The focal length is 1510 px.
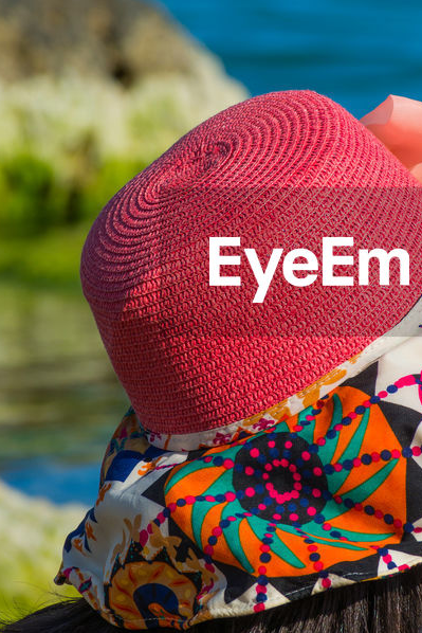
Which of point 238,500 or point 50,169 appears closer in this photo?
point 238,500

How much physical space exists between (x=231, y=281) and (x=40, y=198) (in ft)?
26.3

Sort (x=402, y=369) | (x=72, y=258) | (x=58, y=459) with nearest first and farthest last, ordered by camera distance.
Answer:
(x=402, y=369), (x=58, y=459), (x=72, y=258)

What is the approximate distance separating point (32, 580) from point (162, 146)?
5260mm

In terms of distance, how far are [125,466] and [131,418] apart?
89 mm

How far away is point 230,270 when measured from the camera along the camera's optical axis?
142cm

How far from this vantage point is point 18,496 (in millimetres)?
4506

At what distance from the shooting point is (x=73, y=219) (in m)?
9.32

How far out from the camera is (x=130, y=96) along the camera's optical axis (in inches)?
361

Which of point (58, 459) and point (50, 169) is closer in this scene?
point (58, 459)

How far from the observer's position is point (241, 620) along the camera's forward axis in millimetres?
1512

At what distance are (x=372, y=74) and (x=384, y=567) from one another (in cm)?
1314

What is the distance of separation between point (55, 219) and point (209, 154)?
7.90m

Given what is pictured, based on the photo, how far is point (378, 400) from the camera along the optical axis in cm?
139

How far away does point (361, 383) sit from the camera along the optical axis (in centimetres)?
140

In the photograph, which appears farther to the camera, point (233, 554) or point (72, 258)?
point (72, 258)

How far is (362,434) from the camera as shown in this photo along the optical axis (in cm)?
138

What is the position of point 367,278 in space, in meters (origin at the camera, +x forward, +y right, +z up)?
(1.40, 0.15, 0.03)

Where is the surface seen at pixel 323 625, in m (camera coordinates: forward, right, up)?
(1.49, 0.11, -0.30)

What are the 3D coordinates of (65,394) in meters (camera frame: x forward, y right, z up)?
(6.47, -0.62, -0.33)

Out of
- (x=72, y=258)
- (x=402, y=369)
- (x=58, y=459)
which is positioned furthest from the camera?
(x=72, y=258)

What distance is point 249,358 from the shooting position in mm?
1424

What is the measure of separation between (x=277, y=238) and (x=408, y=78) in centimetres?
1292
